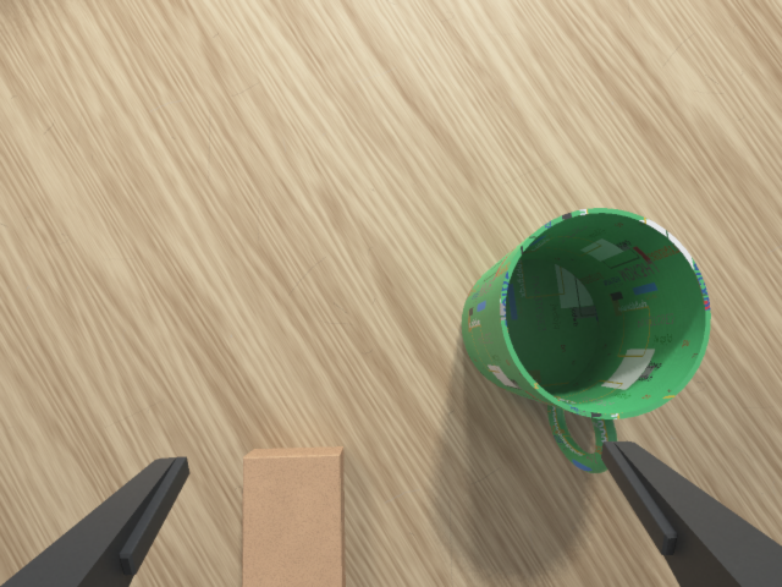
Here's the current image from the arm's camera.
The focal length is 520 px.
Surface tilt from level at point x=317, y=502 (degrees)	0 deg
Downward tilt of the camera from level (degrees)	83 deg
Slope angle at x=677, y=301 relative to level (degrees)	90 deg
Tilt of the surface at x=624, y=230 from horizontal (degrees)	90 deg
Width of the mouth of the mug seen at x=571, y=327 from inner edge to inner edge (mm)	93 millimetres
